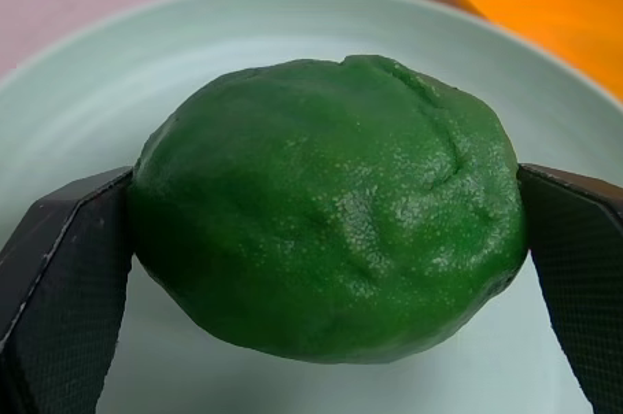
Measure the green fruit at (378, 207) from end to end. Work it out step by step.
True size ≈ 6.5 cm
Endpoints: (133, 227), (519, 197)
Apparent size = sqrt((519 - 133)^2 + (227 - 197)^2) = 387 px
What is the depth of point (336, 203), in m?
0.075
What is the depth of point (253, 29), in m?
0.181
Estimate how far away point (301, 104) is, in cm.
8.5
